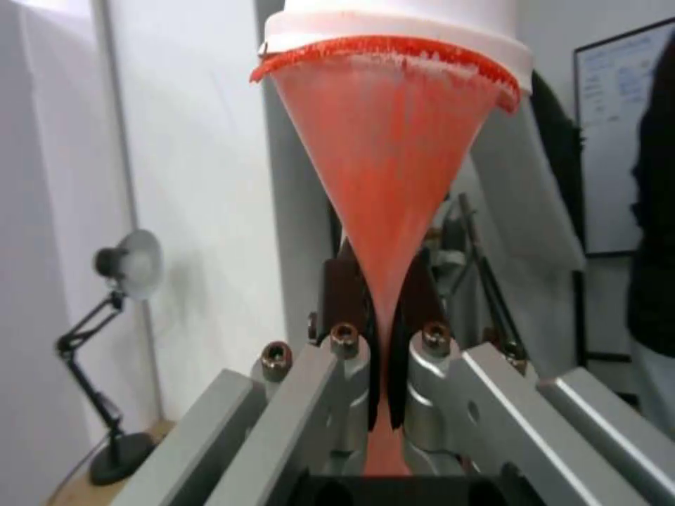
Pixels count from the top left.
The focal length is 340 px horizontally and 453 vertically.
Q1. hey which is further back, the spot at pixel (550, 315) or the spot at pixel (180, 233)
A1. the spot at pixel (550, 315)

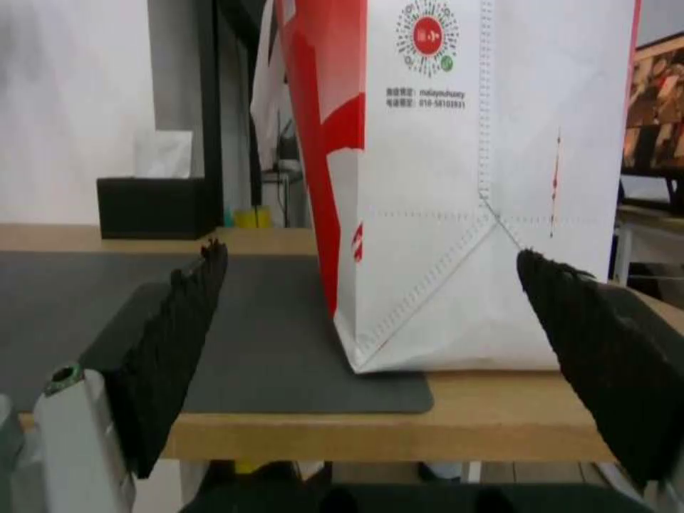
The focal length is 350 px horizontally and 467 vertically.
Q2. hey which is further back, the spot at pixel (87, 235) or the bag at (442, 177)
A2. the spot at pixel (87, 235)

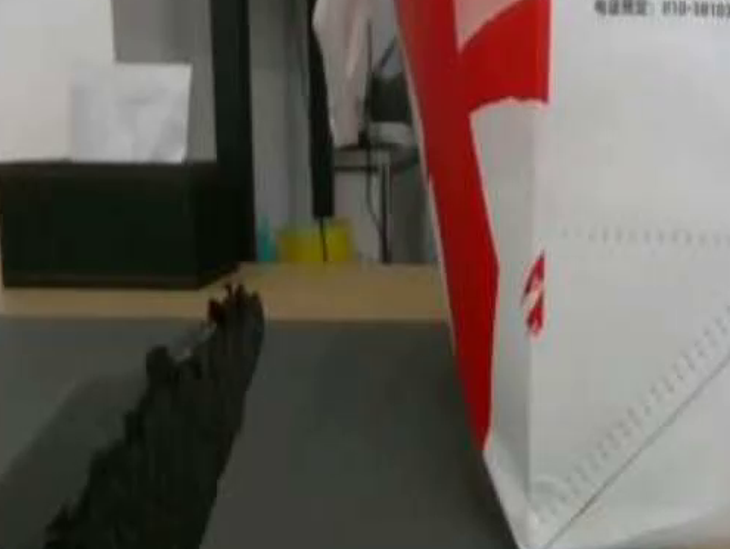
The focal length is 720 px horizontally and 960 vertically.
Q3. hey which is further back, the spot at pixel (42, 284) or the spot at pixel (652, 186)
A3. the spot at pixel (42, 284)

